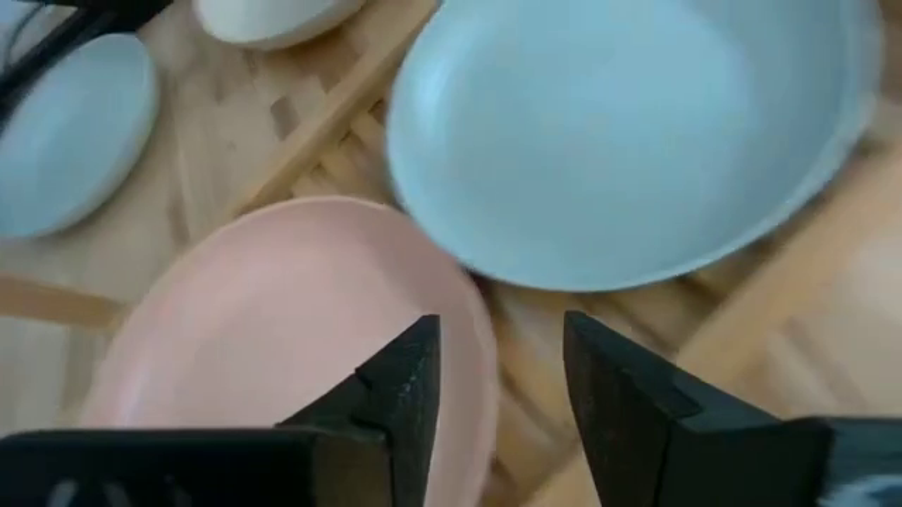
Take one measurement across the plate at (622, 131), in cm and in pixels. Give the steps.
Actual size ≈ 17.8 cm
Edge pixels: (388, 145), (851, 145)
Size in the image = 851 − 388 = 463 px
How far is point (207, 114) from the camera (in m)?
0.349
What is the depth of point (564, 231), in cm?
19.6
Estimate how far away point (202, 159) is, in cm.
33.3
